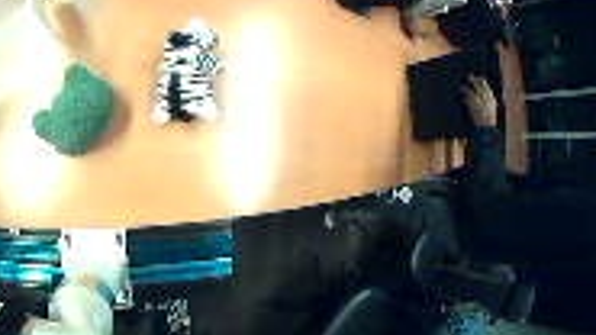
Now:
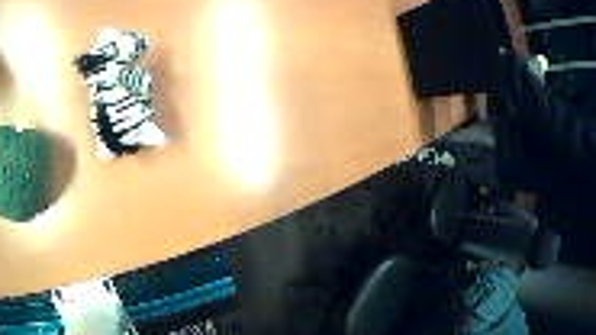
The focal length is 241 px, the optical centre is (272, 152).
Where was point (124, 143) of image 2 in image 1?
[184, 110]
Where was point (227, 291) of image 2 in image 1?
[224, 271]
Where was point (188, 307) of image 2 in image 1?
[185, 279]
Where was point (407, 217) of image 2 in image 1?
[389, 259]
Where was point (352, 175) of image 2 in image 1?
[353, 189]
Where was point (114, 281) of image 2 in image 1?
[127, 236]
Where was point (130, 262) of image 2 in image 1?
[152, 218]
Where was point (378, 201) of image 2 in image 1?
[363, 238]
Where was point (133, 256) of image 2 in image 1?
[156, 212]
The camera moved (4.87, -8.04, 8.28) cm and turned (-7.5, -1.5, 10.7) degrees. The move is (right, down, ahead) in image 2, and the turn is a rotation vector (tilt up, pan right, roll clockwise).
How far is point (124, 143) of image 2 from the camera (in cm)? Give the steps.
In image 1: (184, 110)
Lens distortion: too large to triangulate
Depth by eye ~ 29.4 cm
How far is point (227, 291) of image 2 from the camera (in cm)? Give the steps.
In image 1: (224, 271)
Lens distortion: too large to triangulate
Depth by eye ~ 47.0 cm
